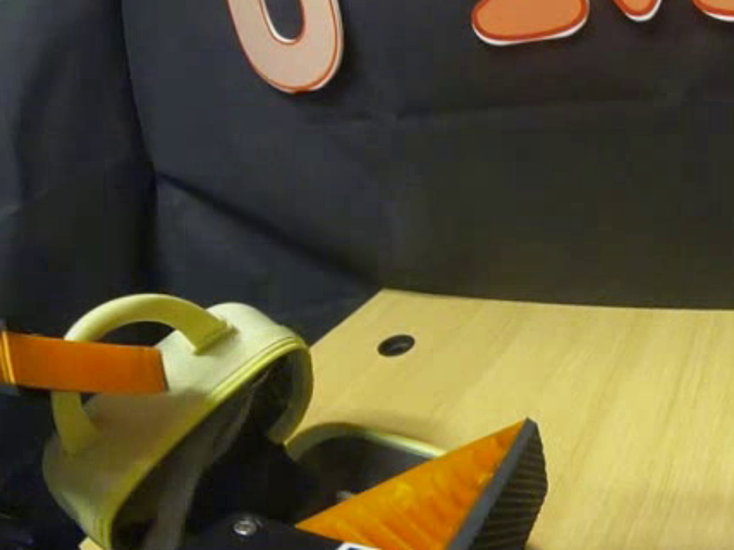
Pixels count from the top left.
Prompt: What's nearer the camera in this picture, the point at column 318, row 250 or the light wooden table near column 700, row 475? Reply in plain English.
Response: That's the light wooden table near column 700, row 475.

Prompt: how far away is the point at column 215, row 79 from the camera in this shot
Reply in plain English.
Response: That's 79.0 cm.

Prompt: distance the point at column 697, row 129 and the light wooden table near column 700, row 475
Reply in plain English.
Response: Estimated: 36.8 cm.

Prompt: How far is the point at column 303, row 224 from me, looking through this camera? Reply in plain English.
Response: 86.4 cm or so.

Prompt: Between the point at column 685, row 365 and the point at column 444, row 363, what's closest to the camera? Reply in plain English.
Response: The point at column 685, row 365, by the look of it.

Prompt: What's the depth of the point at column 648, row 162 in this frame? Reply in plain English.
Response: 47.3 cm or so.

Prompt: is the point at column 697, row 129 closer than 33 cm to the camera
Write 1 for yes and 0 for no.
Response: 0

